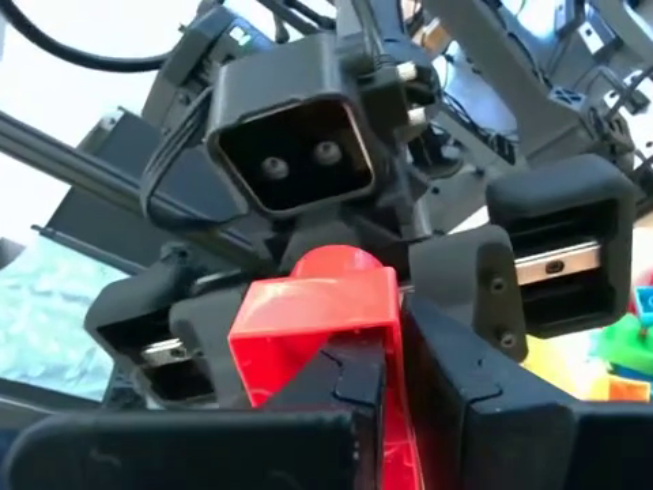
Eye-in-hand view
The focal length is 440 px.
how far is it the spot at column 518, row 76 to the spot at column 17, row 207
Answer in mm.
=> I get 3556 mm.
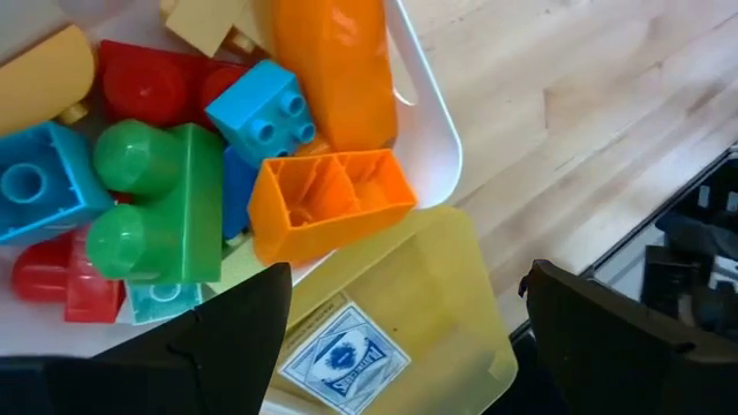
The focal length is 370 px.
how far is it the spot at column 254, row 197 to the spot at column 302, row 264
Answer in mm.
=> I get 39 mm.
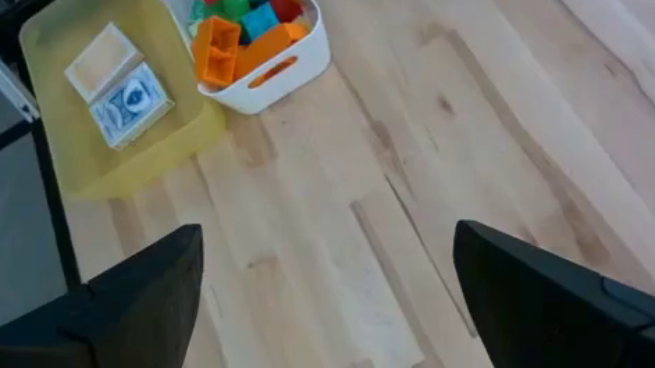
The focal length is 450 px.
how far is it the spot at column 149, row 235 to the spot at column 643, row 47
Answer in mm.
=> I get 519 mm.
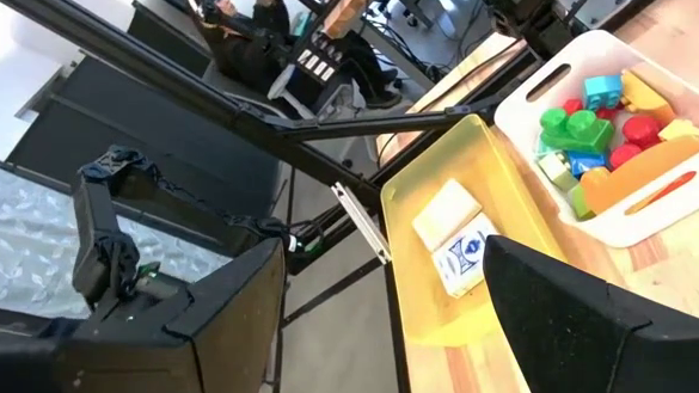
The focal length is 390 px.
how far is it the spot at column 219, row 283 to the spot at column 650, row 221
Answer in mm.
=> I get 362 mm.
